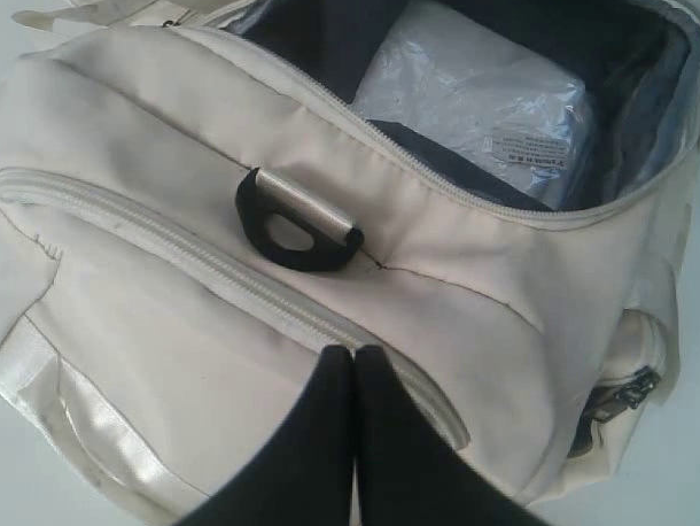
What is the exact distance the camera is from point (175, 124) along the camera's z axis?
203 mm

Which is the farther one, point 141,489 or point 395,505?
point 141,489

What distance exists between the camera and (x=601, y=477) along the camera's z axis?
260 millimetres

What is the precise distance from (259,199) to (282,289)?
37 millimetres

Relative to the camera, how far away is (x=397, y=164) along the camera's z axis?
0.205 meters

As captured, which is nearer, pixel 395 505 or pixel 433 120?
pixel 395 505

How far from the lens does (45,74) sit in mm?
189

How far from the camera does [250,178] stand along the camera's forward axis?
19.8cm

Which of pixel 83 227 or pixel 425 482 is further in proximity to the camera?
pixel 83 227

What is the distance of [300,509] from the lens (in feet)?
0.213

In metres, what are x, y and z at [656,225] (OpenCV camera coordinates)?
(0.128, -0.016, 0.238)

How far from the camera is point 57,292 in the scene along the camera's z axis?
30.1 centimetres

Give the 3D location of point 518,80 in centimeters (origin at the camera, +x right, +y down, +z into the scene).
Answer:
(12.9, -13.9, 43.0)

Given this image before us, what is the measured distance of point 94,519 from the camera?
303 millimetres

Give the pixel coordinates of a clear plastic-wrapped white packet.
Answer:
(484, 95)

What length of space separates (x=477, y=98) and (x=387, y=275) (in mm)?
269

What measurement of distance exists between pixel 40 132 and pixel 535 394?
0.184 m

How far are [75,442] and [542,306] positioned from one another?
0.780ft
